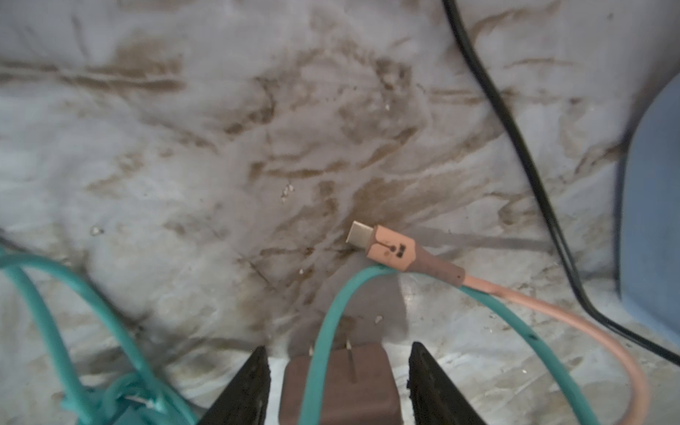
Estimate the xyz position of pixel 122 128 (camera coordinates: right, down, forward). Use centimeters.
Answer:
(-6.2, -2.3, 7.0)

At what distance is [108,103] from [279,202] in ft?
0.173

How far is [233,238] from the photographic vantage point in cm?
8.2

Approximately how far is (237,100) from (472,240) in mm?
88

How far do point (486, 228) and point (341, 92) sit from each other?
0.216ft

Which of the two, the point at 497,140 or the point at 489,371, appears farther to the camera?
the point at 489,371

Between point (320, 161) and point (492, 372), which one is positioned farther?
point (492, 372)

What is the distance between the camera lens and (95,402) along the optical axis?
0.086m

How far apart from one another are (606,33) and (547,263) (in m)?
0.069

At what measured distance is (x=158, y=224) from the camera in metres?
0.079

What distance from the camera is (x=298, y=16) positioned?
0.216ft

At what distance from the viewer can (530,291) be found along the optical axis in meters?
0.097

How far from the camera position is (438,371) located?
0.075 metres

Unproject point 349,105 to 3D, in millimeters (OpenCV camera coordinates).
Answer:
(3, -29, 73)

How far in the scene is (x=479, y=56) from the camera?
0.237 ft

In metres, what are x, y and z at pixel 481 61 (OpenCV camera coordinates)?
(0.041, -0.041, 0.073)

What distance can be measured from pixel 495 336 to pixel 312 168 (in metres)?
0.099

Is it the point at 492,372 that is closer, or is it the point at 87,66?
the point at 87,66

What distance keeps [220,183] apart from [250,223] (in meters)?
0.015

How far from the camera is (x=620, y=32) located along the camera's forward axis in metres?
0.073

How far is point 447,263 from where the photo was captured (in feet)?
0.281
